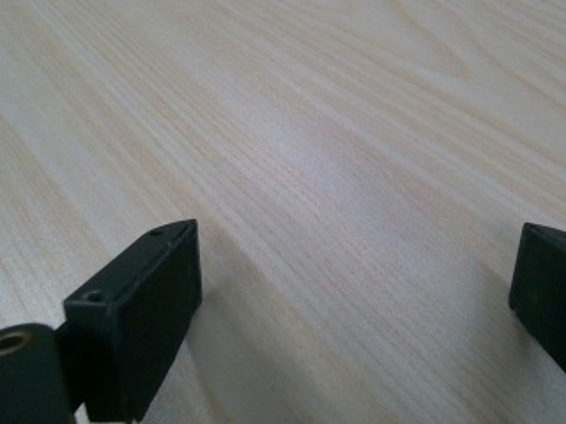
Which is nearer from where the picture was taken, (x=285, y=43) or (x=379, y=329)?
(x=379, y=329)

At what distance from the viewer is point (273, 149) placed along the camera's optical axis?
127mm

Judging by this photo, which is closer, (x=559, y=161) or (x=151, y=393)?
(x=151, y=393)

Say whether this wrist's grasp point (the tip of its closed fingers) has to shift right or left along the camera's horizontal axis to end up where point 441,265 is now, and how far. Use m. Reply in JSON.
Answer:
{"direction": "right", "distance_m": 0.025}

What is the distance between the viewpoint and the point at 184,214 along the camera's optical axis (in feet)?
0.387

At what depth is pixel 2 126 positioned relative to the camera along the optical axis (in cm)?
14.2

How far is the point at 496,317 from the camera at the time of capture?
0.095 metres

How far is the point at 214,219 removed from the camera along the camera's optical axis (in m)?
0.116

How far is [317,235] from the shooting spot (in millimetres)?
111

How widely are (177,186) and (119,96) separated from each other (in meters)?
0.048

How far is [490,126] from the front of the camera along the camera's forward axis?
125 millimetres

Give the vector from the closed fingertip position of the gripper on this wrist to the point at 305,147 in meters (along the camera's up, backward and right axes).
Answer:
(0.028, -0.015, -0.012)

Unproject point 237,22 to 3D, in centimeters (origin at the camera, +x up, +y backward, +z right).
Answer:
(7.9, -16.1, -1.8)

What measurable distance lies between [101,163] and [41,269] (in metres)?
0.037

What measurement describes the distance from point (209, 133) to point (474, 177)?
88mm

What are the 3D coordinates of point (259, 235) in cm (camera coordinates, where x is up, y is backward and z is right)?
(-0.7, -11.3, -0.7)

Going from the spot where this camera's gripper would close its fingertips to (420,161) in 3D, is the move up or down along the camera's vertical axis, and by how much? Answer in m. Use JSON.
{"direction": "up", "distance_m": 0.023}

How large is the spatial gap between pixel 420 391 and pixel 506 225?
54 mm

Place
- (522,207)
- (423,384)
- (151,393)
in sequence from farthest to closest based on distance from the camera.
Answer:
(522,207), (423,384), (151,393)

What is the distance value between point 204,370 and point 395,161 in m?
0.082

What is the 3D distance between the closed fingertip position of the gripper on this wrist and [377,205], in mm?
13

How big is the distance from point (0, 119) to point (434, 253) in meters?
0.153

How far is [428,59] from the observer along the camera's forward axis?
142mm

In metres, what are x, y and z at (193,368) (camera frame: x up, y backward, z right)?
(-0.039, -0.097, -0.022)

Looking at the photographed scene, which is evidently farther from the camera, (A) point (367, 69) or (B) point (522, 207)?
(A) point (367, 69)

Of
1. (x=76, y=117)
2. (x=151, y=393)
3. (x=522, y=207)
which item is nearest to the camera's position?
(x=151, y=393)

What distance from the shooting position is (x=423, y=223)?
0.110 m
